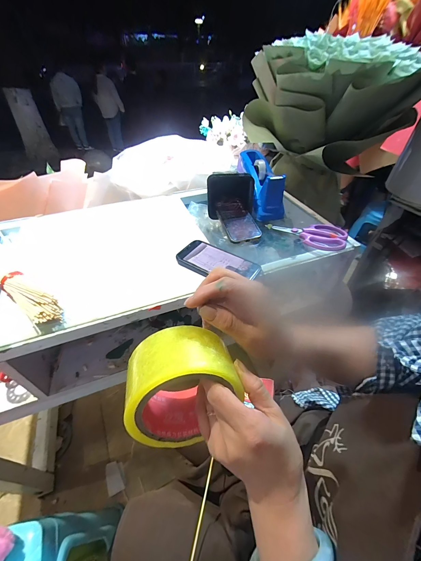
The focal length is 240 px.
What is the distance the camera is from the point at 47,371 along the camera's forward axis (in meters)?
0.48

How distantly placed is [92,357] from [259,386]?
0.43 m

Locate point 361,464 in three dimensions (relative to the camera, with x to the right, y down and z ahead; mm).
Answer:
(130, 158, 209)

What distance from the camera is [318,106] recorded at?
573mm

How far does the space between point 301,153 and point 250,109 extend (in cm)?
19.3

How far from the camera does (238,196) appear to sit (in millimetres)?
600

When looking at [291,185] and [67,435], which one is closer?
[291,185]

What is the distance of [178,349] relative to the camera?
0.658 feet

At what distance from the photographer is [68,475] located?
859 mm

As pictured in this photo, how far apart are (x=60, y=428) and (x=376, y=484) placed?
3.657 ft

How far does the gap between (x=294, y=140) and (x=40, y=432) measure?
4.167 ft

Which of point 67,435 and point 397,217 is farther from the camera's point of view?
point 67,435

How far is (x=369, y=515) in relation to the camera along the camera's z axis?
0.18 metres

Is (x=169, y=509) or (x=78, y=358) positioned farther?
(x=78, y=358)

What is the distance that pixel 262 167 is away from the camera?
60.3cm

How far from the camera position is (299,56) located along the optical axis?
0.55 metres

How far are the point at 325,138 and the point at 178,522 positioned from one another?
890 mm

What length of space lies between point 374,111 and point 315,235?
1.133ft

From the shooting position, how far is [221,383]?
20.0 cm

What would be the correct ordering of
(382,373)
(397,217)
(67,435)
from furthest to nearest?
1. (67,435)
2. (397,217)
3. (382,373)

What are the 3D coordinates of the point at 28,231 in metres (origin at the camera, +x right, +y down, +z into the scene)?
(-0.435, -0.118, 0.582)

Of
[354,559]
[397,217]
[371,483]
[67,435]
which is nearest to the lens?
[354,559]

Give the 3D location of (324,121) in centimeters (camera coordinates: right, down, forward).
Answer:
(28.3, -39.3, 60.0)
